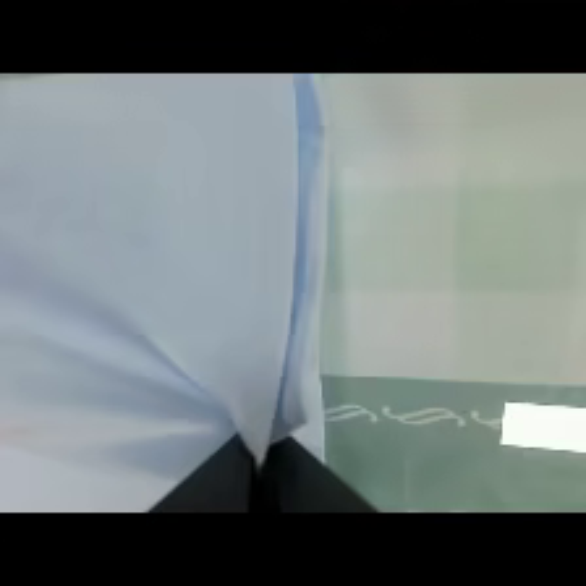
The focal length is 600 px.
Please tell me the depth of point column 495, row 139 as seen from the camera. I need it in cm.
19.5 cm
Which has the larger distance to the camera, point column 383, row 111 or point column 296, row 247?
point column 296, row 247
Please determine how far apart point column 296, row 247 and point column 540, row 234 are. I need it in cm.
8.5 cm
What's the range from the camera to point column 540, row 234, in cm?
20.4 cm
